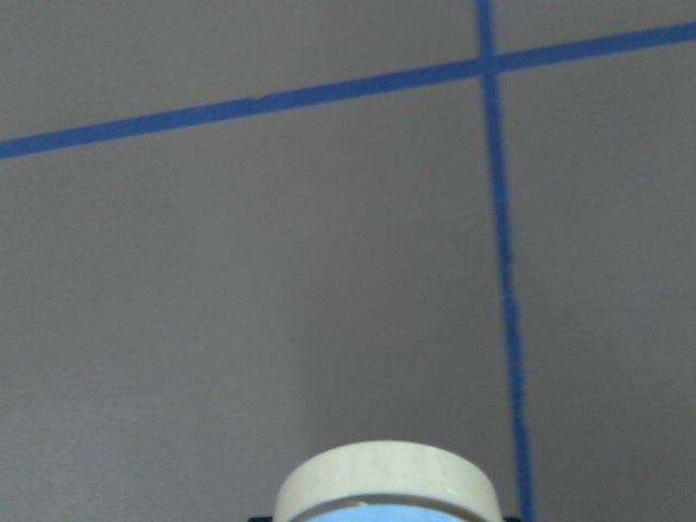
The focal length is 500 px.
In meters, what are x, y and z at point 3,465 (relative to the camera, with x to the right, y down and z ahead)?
(-0.237, 0.140, 0.345)

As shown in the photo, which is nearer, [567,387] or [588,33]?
[588,33]

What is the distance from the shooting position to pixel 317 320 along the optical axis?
0.325m

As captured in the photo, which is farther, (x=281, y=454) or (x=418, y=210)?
(x=281, y=454)

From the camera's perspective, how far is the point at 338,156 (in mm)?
303

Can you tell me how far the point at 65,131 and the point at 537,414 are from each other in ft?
1.140

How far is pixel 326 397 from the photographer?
0.336m

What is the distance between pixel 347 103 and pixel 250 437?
0.226 m

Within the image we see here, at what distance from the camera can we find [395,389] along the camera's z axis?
33.6cm

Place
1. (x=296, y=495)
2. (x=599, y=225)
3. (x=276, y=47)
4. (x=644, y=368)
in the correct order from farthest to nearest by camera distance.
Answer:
(x=644, y=368) → (x=599, y=225) → (x=276, y=47) → (x=296, y=495)

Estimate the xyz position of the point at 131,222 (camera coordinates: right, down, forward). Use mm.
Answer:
(-133, -25, 310)

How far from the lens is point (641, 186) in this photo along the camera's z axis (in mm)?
308

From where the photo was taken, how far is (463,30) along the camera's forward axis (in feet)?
0.951

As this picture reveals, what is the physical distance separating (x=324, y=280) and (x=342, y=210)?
45mm

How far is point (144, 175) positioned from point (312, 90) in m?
0.113

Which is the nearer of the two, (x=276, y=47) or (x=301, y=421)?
(x=276, y=47)

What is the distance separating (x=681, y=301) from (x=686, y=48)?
15.4 cm

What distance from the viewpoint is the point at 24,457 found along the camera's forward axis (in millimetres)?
343

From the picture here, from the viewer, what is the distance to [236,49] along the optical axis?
0.290 meters

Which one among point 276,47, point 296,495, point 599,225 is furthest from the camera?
point 599,225

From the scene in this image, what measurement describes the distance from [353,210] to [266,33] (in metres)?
0.113

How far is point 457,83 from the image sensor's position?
11.64 inches

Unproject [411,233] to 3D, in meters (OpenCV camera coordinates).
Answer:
(0.040, -0.019, 0.313)
